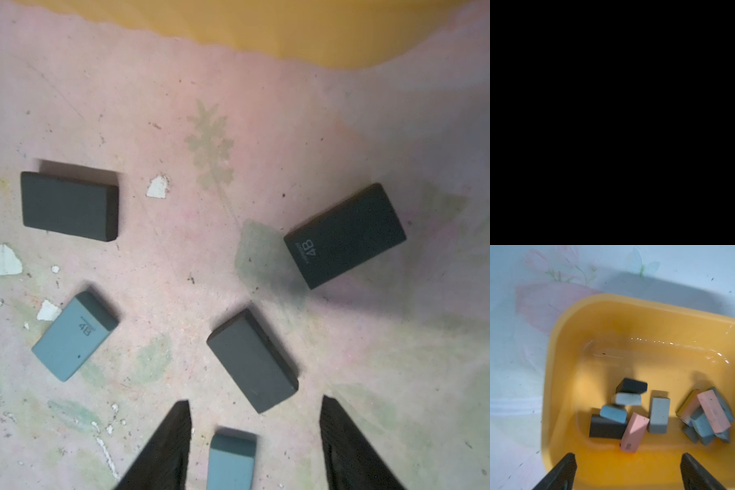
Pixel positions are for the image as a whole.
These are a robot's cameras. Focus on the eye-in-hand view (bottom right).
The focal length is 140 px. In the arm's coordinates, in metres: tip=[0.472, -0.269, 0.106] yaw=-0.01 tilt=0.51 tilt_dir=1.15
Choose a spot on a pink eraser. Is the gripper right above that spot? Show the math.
Pink eraser: at (634, 433)
Spot straight below the gripper: (617, 418)
Offset right in the picture ≈ 0.020 m
Offset up in the picture ≈ -0.017 m
Picture right, in the arm's axes = (cos(yaw), sin(yaw)) = (cos(-0.01), sin(-0.01)) = (1.000, -0.010)
Picture up, in the arm's axes = (-sin(yaw), cos(yaw)) = (0.010, 1.000)
Move = offset right × picture right + offset up × picture up = 0.020 × (1.000, -0.010) + (-0.017) × (0.010, 1.000) = (0.020, -0.017) m
New position = tip + move = (0.472, -0.269) + (0.020, -0.017) = (0.492, -0.286) m
Distance to move = √(0.020² + (-0.017)²) = 0.026 m
Lined up (within 0.02 m)? 0.026 ≥ 0.02, so no
